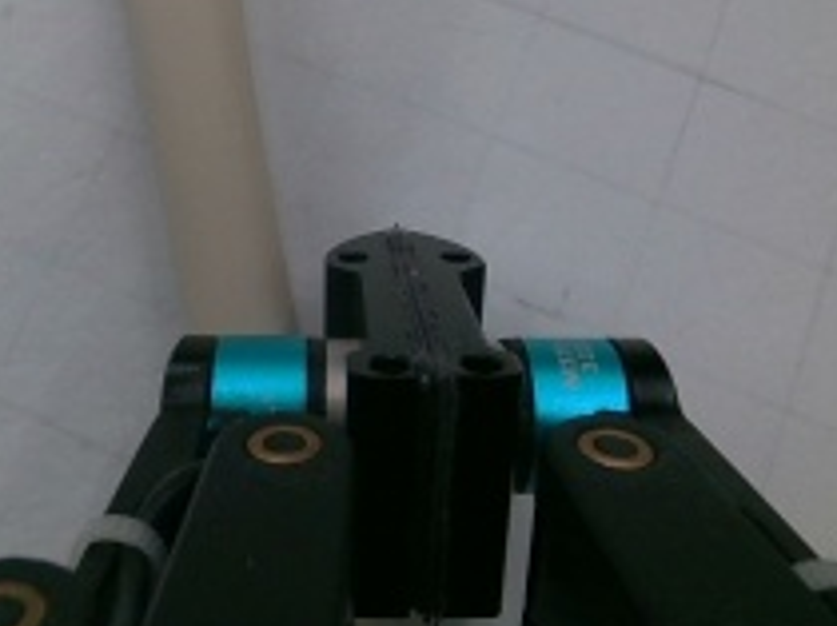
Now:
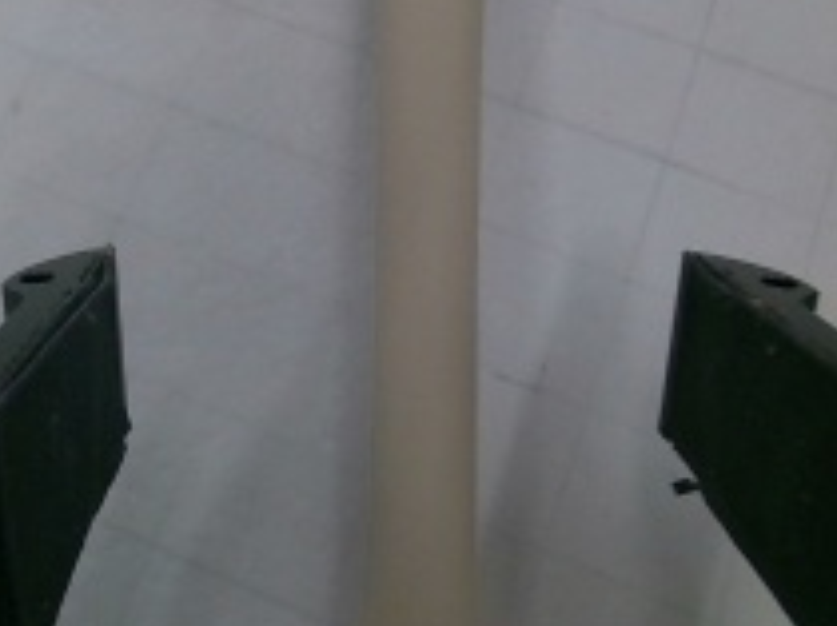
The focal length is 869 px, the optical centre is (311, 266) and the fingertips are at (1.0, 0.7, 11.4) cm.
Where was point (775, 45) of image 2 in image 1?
out of view
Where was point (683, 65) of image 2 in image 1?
out of view
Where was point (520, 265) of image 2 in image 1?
[542, 184]
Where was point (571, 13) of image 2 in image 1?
out of view
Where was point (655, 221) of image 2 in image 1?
[688, 140]
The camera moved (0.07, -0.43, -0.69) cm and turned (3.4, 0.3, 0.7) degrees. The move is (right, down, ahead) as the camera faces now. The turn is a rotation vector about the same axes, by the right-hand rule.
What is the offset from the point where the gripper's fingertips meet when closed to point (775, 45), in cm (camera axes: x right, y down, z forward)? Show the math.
In image 1: out of view, so can't triangulate
Depth by eye ≈ 13.5 cm
Right of the camera = (x − centre x) × depth ÷ focal length = (775 − 311) × 13.5 ÷ 869 = 7.2 cm
Down from the camera = (y − centre y) × depth ÷ focal length = (45 − 266) × 13.5 ÷ 869 = -3.4 cm
Offset = (right, down, depth) − fingertips = (7.2, -3.4, 13.5) − (1.0, 0.7, 11.4) = (6.2, -4.1, 2.1) cm
Would closing now pinch that exact spot? no
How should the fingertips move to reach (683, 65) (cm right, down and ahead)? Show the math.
In image 1: out of view, so can't triangulate
Depth by eye ≈ 13.4 cm
Right of the camera = (x − centre x) × depth ÷ focal length = (683 − 311) × 13.4 ÷ 869 = 5.7 cm
Down from the camera = (y − centre y) × depth ÷ focal length = (65 − 266) × 13.4 ÷ 869 = -3.1 cm
Offset = (right, down, depth) − fingertips = (5.7, -3.1, 13.4) − (1.0, 0.7, 11.4) = (4.7, -3.8, 2.0) cm
Would closing now pinch that exact spot? no
